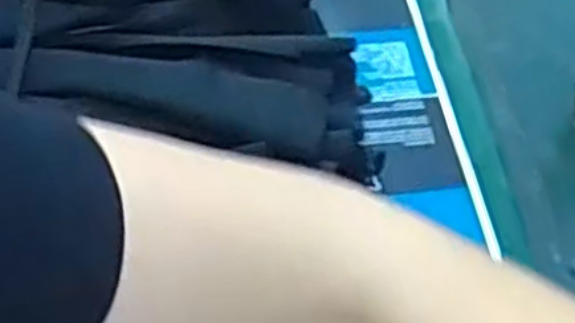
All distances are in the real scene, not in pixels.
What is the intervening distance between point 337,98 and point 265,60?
43mm

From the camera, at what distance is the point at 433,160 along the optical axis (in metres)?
0.530

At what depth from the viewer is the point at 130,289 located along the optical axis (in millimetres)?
234

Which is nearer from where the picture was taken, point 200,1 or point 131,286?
point 131,286

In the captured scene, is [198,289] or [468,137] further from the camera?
[468,137]

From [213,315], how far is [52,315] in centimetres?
4.3

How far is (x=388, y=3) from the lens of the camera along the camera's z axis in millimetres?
619

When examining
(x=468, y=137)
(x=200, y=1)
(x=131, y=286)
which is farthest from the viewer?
(x=468, y=137)

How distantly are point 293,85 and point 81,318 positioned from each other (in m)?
0.259

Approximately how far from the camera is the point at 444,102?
555 mm

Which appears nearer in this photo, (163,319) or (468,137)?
(163,319)

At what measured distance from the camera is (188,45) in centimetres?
46.1

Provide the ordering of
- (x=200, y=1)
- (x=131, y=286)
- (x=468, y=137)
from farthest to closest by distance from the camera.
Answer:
(x=468, y=137)
(x=200, y=1)
(x=131, y=286)

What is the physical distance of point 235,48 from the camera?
0.471 metres

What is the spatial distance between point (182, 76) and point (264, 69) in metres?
0.040

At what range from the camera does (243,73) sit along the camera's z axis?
0.465 metres

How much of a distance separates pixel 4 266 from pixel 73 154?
0.098 feet

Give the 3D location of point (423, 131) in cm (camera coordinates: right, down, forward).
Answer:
(8.0, -1.8, 54.3)

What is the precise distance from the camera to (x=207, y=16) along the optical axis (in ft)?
1.572

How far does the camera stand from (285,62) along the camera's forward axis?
471 millimetres

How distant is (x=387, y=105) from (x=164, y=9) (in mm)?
152

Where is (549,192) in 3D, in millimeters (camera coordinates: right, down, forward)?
(157, 19, 549)

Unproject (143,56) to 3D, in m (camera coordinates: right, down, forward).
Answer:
(-0.068, -0.051, 0.457)
